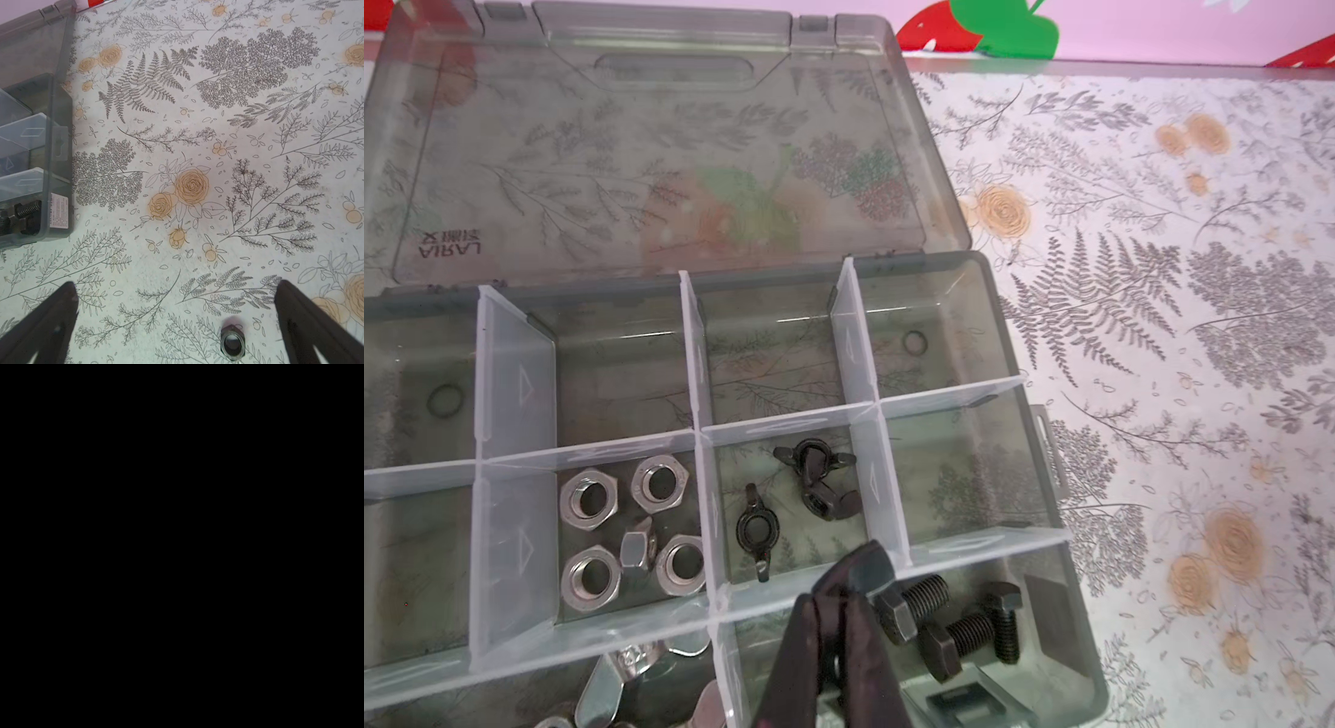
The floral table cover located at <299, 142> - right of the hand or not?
yes
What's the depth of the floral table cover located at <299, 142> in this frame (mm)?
222 millimetres
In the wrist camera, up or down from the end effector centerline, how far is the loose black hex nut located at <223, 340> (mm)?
down 111 millimetres
